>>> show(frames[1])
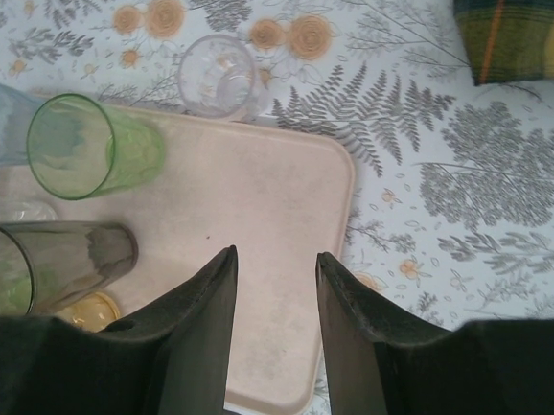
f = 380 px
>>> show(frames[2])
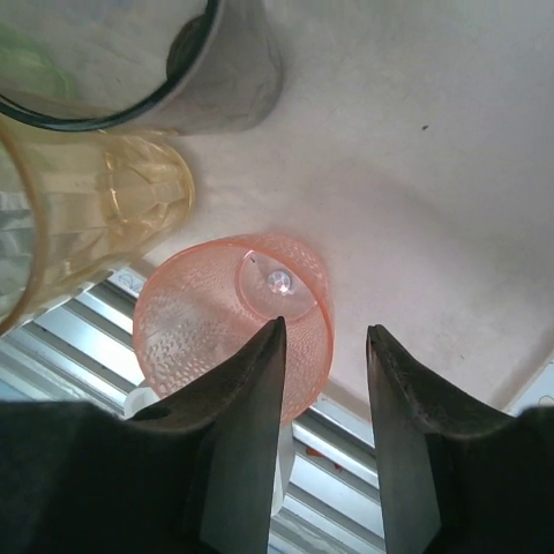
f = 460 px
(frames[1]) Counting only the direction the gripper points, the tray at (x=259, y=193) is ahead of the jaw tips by 16 cm.
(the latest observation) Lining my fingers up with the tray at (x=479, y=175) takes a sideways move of 8 cm right.
